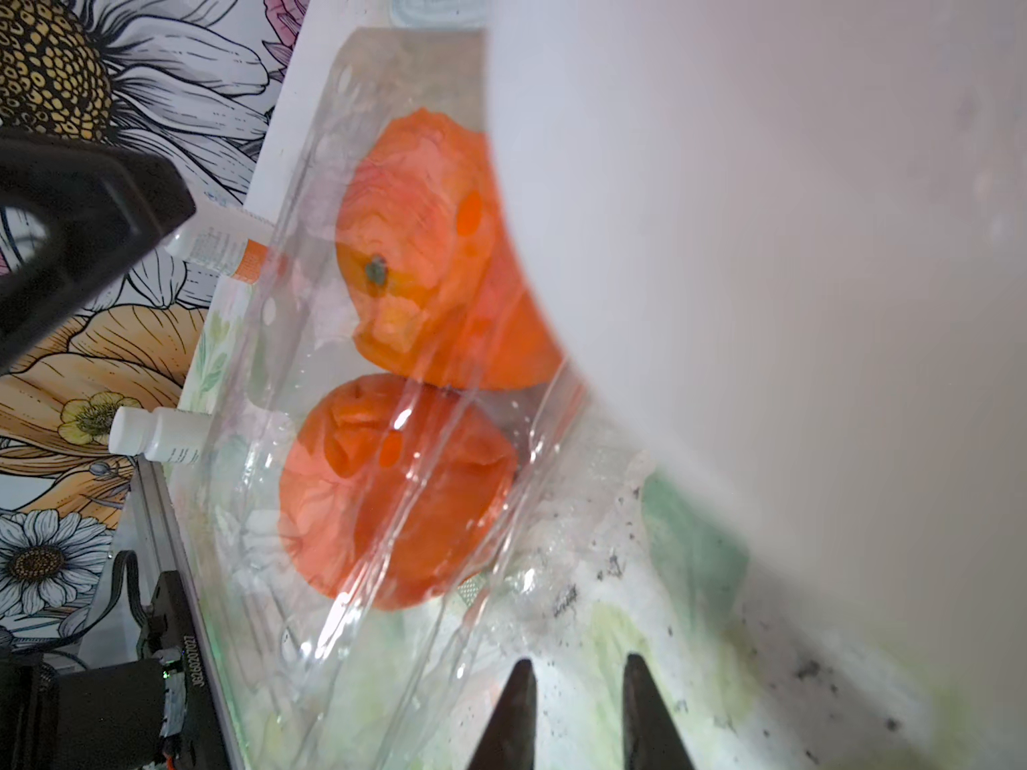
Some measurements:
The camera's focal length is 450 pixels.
Q1. If someone pokes the left side of the bottle near (164, 433) from the camera's perspective, does it slide farther or closer with respect to the orange near (449, 322)?
A1. closer

Q2. From the camera's viewpoint, on which side of the orange near (449, 322) is the bottle near (164, 433) not located: right or left?
A2. right

